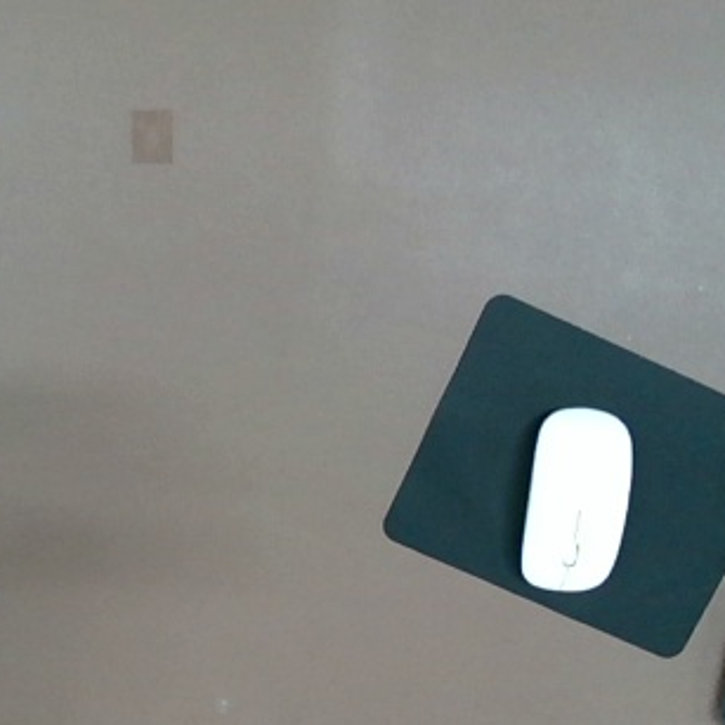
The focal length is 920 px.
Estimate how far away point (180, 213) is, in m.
0.534
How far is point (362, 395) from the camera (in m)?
0.551
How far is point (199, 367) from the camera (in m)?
0.550
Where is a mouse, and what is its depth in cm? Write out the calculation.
Location: (582, 464)
Opposite edges: (563, 590), (593, 409)
Size in the image = sqrt((593 - 563)**2 + (590 - 409)**2) = 183 px
Physical size ~ 11.2 cm
Depth = focal length * physical size / size in the image = 920 * 11.2 / 183 = 56.3 cm
